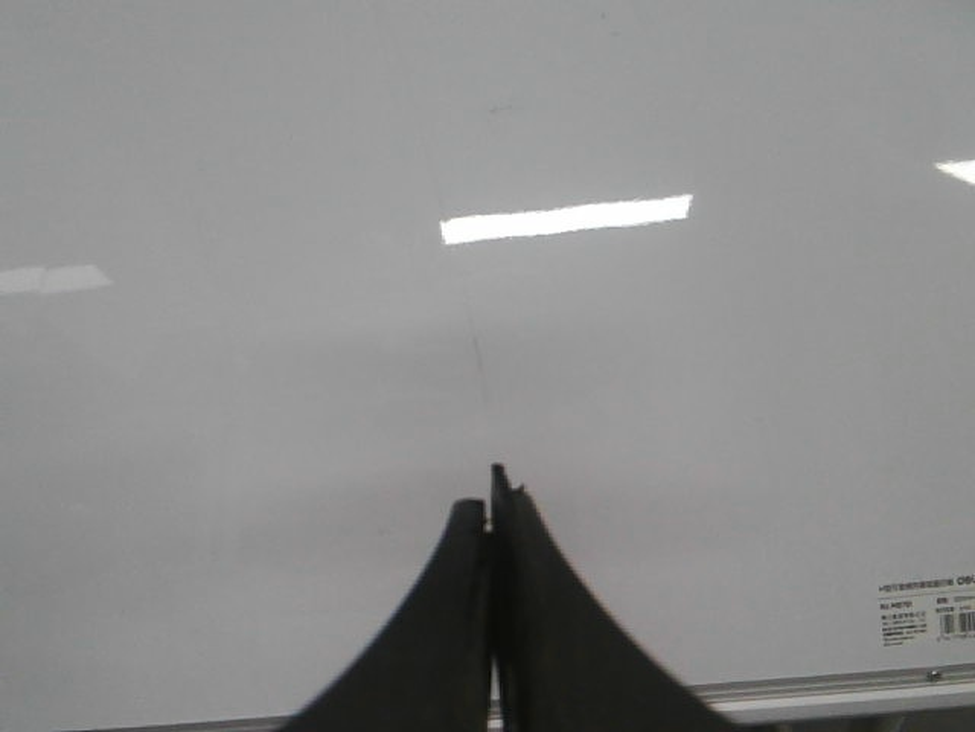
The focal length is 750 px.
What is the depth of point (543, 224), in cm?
30.5
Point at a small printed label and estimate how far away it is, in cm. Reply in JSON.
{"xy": [928, 615], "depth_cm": 32.6}
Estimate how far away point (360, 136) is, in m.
0.303
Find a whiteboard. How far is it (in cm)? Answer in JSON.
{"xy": [230, 459], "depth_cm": 32.5}
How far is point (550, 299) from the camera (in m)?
0.310
